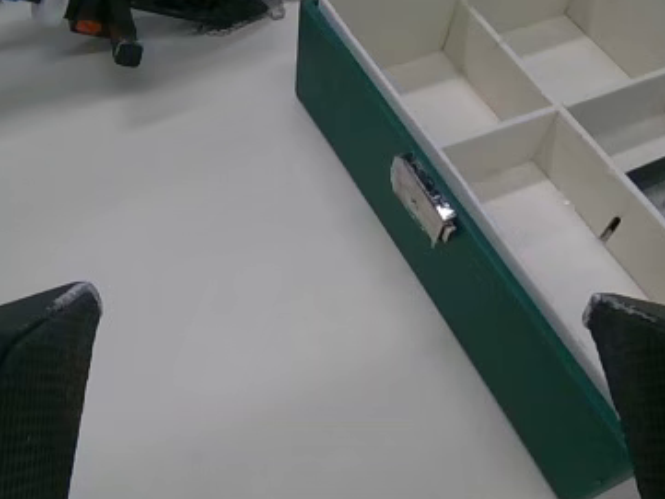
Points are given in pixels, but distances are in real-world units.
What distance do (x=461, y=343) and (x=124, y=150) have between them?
0.573ft

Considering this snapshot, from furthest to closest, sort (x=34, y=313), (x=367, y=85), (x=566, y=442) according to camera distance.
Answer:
(x=367, y=85), (x=566, y=442), (x=34, y=313)

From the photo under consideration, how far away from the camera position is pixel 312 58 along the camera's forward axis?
324 millimetres

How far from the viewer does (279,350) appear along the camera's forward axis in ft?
0.916

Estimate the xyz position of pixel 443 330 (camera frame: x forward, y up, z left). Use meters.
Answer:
(0.289, -0.032, -0.043)

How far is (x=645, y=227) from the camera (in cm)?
28.7

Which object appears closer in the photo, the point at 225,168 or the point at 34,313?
the point at 34,313

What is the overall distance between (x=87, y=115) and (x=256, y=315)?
0.137 metres

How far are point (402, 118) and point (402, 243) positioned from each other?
56 mm

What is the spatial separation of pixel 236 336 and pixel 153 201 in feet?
0.252

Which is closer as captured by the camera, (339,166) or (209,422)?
(209,422)

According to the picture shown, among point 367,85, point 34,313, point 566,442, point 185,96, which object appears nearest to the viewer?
point 34,313

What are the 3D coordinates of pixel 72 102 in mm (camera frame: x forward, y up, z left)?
(345, 72, 127)

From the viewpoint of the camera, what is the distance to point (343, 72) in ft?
0.982

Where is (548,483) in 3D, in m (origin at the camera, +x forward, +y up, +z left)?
(0.258, -0.083, -0.076)

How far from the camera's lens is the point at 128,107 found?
346 mm

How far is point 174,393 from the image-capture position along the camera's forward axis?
266mm

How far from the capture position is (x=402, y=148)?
27.3cm

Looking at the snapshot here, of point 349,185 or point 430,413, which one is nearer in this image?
point 430,413

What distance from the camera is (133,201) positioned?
31.4 cm

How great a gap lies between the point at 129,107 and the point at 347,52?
117mm

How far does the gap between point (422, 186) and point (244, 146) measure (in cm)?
11.0

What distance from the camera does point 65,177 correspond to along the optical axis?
319 millimetres
